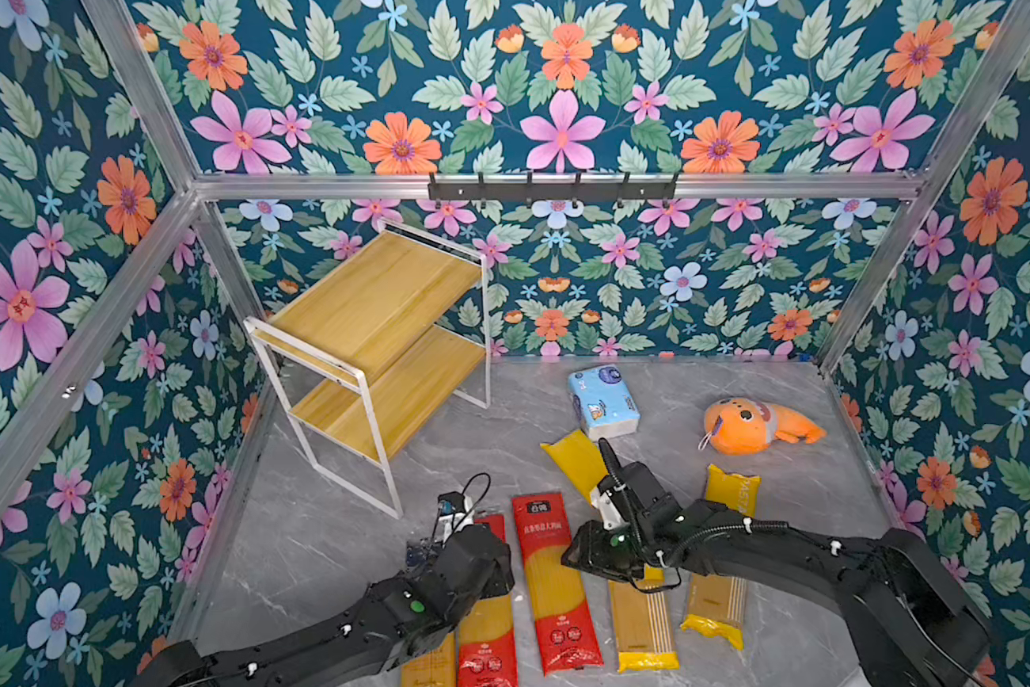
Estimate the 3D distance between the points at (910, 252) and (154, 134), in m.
1.25
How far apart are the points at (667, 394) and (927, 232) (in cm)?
51.0
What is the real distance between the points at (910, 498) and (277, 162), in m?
1.22
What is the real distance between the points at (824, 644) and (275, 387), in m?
0.92
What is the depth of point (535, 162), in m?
0.93
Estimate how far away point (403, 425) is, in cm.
92.5
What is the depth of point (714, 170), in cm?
94.7
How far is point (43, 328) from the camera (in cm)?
69.6
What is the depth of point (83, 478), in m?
0.76
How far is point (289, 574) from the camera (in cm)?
94.2
